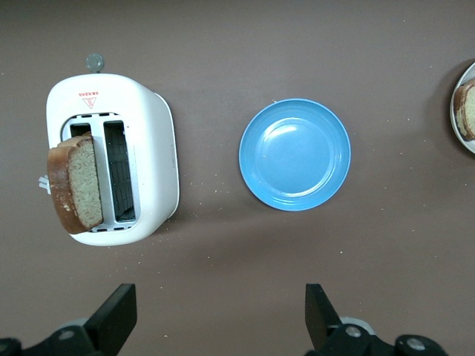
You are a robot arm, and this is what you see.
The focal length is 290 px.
The slice near 71,161 sits, compared with the blue plate near 294,148, to the left in the photo.
toward the slice near 71,161, the camera-relative depth direction for the blue plate near 294,148: closer
depth from camera, the toaster near 128,119 vs the blue plate near 294,148: closer
Which way the toaster near 128,119 moves to reach the blue plate near 294,148, left or right in the image: right.
